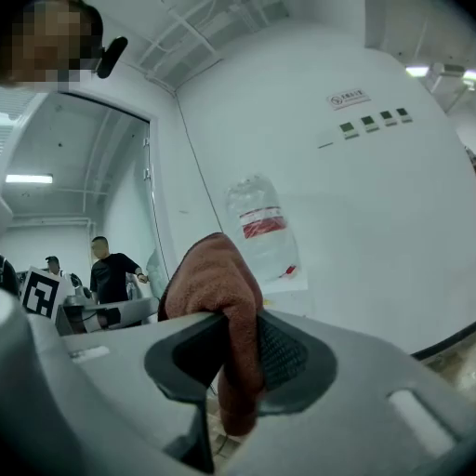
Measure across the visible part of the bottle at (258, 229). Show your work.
True size ≈ 40.6 cm
Endpoints: (240, 182), (277, 277)
Size in pixels = sqrt((277 - 240)^2 + (277 - 182)^2) = 102 px
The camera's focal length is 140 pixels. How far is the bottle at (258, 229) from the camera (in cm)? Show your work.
Distance = focal length * true size / size in pixels = 140 * 40.6 / 102 = 55.7 cm
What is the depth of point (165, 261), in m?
0.78
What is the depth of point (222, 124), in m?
0.85
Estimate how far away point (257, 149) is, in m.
0.75
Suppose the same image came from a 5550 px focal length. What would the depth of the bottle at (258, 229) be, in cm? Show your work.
Distance = focal length * true size / size in pixels = 5550 * 40.6 / 102 = 2209.1 cm
